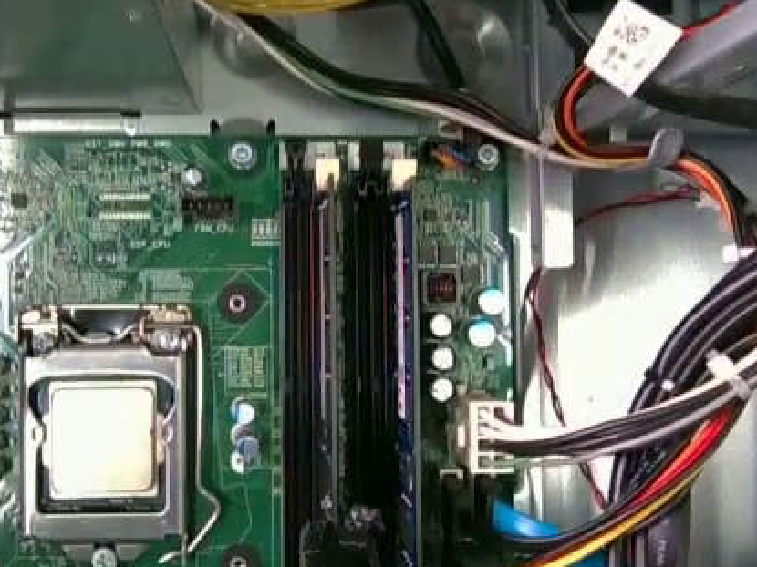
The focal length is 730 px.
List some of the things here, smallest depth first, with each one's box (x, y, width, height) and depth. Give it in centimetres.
- white power connector: [452, 399, 62, 75]; 18.8 cm
- silver CPU processor: [18, 306, 183, 239]; 20.3 cm
- black cable bundle: [241, 15, 293, 125]; 20.3 cm

